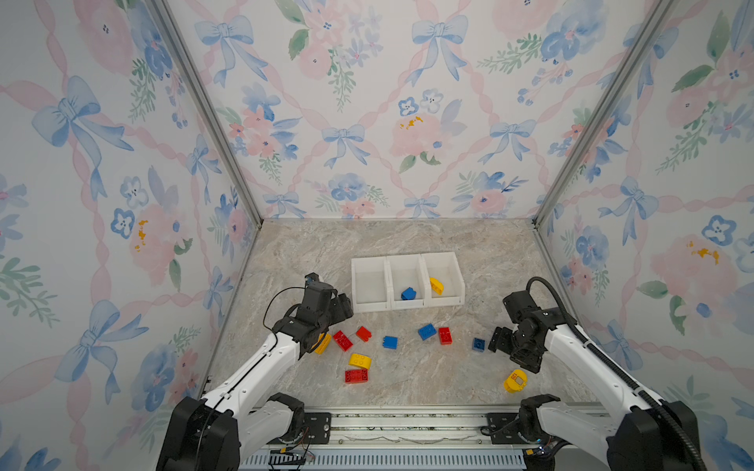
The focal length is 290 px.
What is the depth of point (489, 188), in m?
1.15
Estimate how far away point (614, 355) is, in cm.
86.5
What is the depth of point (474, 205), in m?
1.22
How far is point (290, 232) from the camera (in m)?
1.19
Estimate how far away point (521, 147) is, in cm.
101.3
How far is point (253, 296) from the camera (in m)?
1.00
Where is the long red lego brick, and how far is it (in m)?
(343, 341), 0.886 m
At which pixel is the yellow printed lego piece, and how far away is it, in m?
(517, 379), 0.806 m
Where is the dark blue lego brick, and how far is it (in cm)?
(478, 345), 88.3 cm
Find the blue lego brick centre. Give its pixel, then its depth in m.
(388, 342), 0.908 m
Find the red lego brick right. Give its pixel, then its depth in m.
(444, 333), 0.912 m
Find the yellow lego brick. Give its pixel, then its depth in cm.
(365, 361), 85.8 cm
